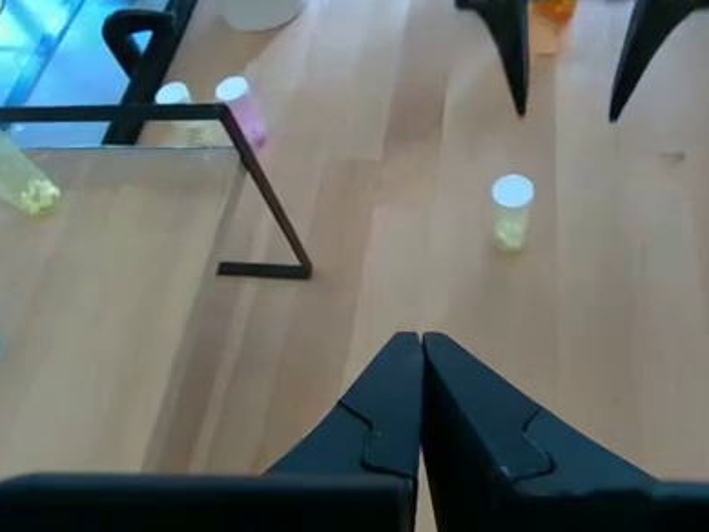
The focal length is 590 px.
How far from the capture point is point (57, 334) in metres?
0.291

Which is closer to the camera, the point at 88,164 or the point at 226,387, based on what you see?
the point at 88,164

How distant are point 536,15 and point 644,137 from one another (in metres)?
0.171

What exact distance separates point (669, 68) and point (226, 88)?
14.62 inches

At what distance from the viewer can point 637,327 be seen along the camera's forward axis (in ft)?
1.262

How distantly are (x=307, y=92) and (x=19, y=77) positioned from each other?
1967 millimetres

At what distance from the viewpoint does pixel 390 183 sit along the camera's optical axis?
48.3 cm

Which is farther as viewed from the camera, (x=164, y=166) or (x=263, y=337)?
(x=263, y=337)

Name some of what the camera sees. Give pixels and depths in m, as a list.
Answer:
- yellowish medicine bottle (511, 215): 0.389 m

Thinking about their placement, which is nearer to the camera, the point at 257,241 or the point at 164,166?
the point at 164,166

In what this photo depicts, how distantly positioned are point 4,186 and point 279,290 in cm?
19.8

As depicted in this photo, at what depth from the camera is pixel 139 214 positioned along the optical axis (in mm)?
319

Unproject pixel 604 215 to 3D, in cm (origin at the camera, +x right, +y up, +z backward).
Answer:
(18.4, 3.7, -42.9)

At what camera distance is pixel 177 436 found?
0.410m

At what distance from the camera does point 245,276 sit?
0.465 meters

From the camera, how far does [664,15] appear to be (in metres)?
0.259

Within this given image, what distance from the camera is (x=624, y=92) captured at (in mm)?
300

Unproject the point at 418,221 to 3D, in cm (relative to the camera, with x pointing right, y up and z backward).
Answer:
(5.0, 3.5, -45.9)
